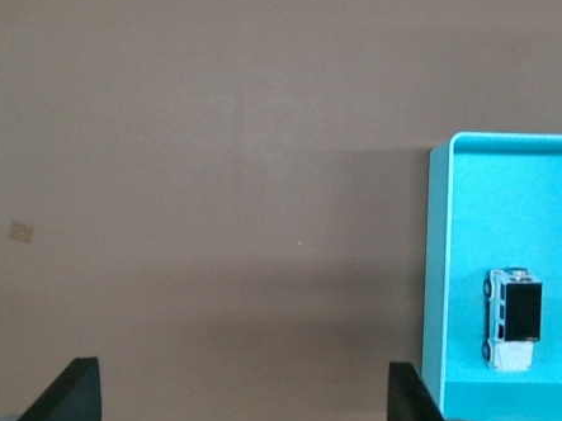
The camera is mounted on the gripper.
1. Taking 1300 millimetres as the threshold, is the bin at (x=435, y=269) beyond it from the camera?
no
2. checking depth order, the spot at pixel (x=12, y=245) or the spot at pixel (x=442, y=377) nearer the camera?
the spot at pixel (x=442, y=377)
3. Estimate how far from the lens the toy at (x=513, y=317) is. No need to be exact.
576 millimetres
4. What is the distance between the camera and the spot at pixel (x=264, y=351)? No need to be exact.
634 millimetres
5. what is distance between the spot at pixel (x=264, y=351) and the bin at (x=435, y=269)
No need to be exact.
239 millimetres
